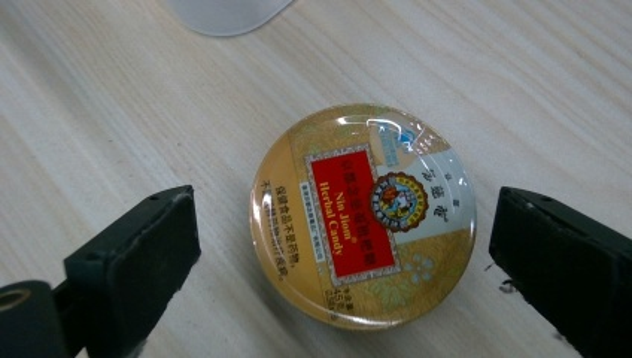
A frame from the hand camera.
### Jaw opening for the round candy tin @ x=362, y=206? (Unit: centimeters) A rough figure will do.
7 cm.

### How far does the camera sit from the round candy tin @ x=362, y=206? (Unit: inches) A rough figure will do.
4 in.

